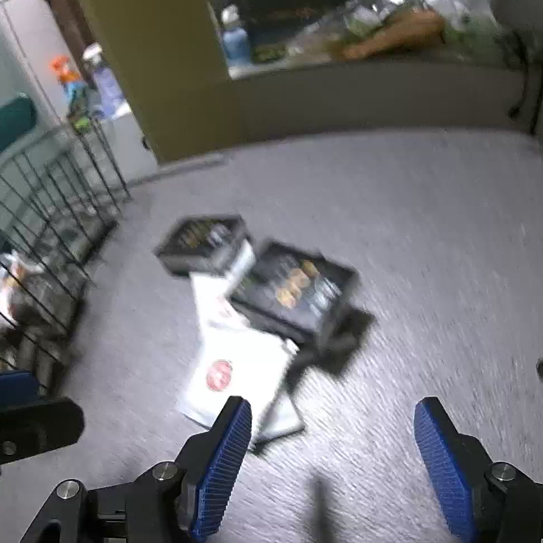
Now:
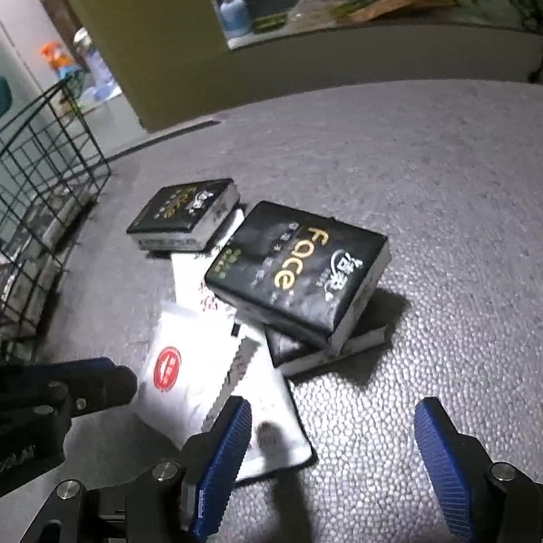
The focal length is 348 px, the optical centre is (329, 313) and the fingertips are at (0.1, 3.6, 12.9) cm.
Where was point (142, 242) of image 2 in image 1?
[167, 263]
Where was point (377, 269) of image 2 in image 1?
[350, 293]
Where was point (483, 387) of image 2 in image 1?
[427, 378]
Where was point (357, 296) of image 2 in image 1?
[336, 313]
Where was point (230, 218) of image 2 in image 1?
[240, 249]
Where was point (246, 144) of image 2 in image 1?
[250, 184]
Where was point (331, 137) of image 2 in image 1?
[320, 183]
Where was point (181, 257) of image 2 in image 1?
[199, 276]
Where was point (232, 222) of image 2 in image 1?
[243, 252]
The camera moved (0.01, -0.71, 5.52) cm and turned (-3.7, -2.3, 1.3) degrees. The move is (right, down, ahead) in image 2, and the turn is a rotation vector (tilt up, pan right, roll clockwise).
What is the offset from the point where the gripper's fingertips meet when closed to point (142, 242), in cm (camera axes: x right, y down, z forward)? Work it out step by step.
Same point in image 1: (167, 263)
Lens distortion: too large to triangulate
Estimated depth ≈ 18.4 cm
Right of the camera ≈ -11.2 cm
Down from the camera ≈ -4.2 cm
Offset = (right, down, depth) - fingertips = (-11.2, -4.2, 18.4) - (0.1, 3.6, 12.9) = (-11.3, -7.8, 5.5) cm
Is that point where the fingertips would close? no
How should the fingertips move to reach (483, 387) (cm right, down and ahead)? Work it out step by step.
Same point in image 1: (427, 378)
Lens distortion: too large to triangulate
Estimated depth ≈ 13.0 cm
Right of the camera ≈ 6.3 cm
Down from the camera ≈ 3.0 cm
Offset = (right, down, depth) - fingertips = (6.3, 3.0, 13.0) - (0.1, 3.6, 12.9) = (6.2, -0.6, 0.1) cm
Is that point where the fingertips would close? no
